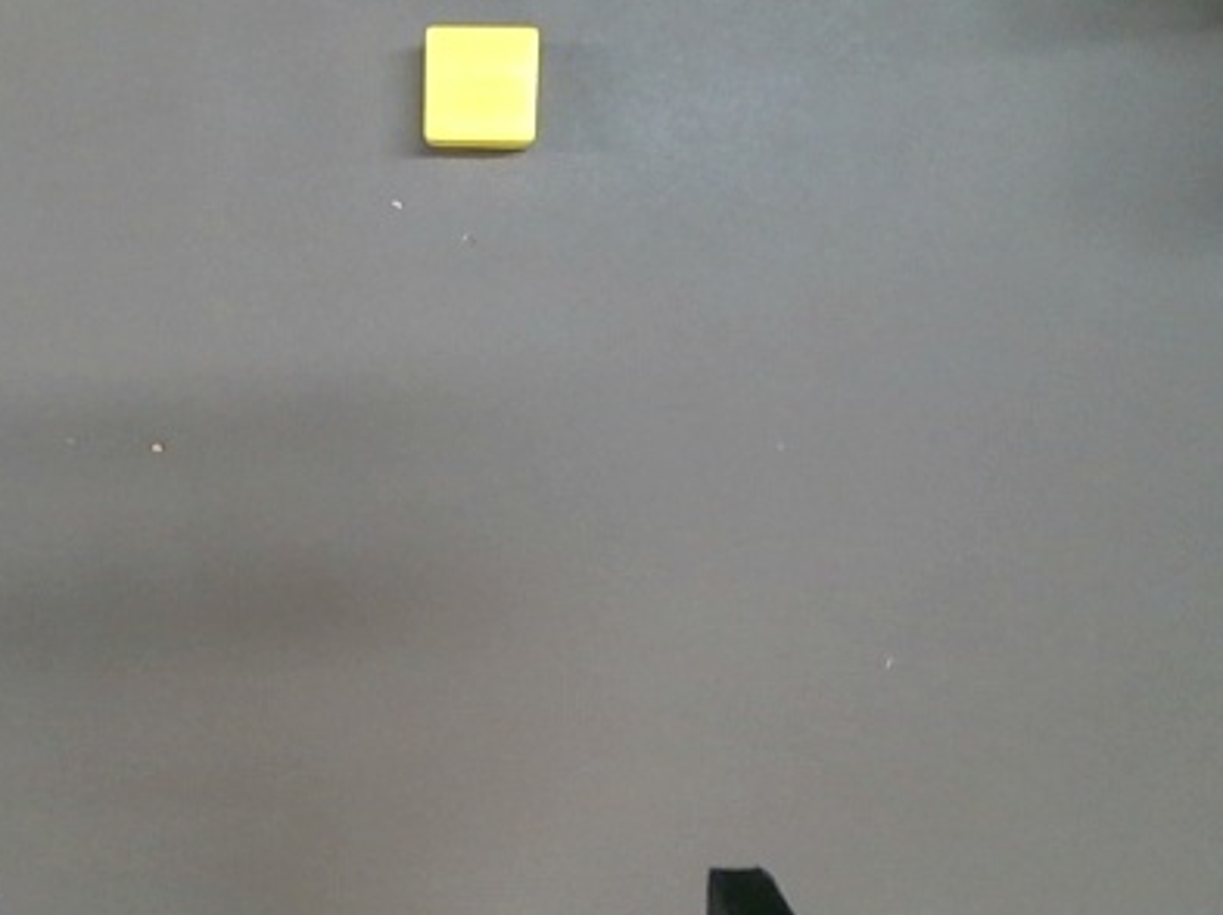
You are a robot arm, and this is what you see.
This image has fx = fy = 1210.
The yellow block at [477, 63] is approximately 4.9 cm in width.
